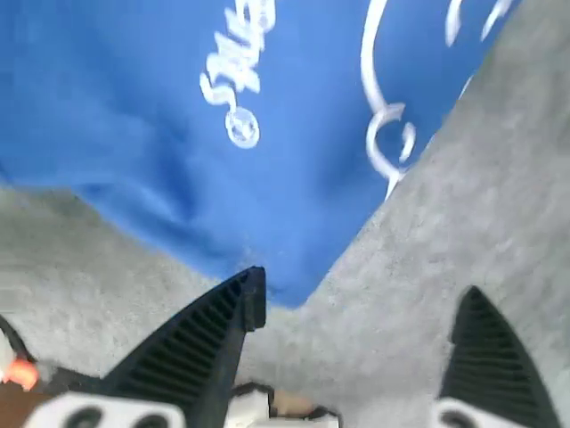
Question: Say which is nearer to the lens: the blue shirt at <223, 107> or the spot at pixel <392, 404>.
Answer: The blue shirt at <223, 107>.

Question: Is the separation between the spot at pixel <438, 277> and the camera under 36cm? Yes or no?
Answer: Yes.

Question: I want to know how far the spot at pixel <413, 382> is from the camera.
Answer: 25.8cm.

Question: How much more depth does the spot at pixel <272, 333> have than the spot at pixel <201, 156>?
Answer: 6.1cm.

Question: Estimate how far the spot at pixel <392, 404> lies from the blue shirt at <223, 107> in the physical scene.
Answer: 22.4cm.

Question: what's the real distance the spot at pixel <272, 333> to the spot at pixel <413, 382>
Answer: 10.0cm.

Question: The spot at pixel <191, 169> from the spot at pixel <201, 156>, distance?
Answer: 0.8cm.

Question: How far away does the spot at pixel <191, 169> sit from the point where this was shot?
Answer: 17.8cm.

